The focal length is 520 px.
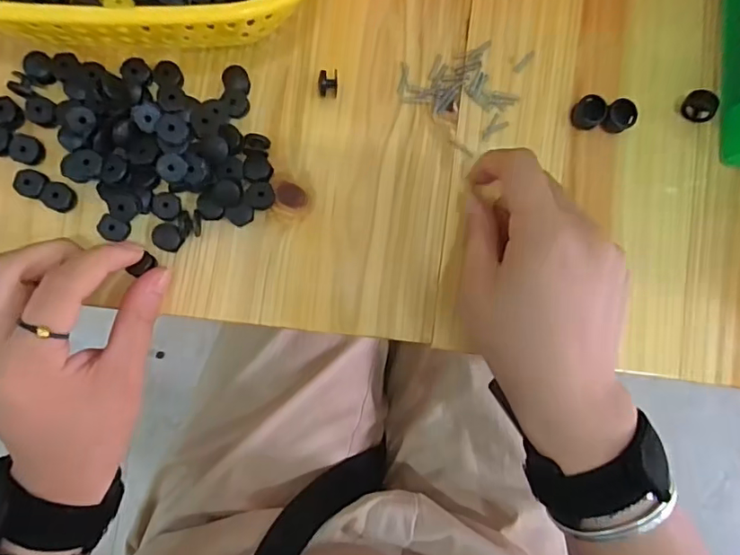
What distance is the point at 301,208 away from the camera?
0.883 feet

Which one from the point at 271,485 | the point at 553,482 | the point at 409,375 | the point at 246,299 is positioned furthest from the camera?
the point at 409,375

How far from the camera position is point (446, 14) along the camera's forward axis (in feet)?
0.94

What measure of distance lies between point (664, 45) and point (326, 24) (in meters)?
0.20

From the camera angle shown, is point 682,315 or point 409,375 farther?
point 409,375

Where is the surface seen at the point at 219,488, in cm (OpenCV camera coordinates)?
(-10.5, 14.8, 36.2)

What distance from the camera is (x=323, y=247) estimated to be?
269 mm

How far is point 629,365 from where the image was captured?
28.6 cm

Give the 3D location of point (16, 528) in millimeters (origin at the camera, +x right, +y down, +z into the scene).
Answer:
(-161, 115, 236)

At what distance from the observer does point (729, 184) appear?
0.30m

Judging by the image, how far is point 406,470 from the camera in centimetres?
42.2

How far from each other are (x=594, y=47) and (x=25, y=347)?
0.33m

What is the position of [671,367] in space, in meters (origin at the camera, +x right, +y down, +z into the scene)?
(0.169, 0.050, 0.288)

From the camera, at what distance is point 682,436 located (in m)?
1.09

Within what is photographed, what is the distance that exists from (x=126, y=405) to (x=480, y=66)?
0.834ft

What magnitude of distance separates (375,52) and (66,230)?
0.18 meters

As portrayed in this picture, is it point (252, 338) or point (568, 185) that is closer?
point (568, 185)

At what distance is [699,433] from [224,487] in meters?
1.09

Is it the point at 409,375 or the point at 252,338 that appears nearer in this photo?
the point at 252,338

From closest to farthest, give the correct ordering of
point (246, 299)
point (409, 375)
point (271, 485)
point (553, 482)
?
point (553, 482) → point (246, 299) → point (271, 485) → point (409, 375)

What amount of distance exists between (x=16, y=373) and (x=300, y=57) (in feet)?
0.66

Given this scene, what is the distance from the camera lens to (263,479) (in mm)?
369

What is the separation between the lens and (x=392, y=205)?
27.6 centimetres
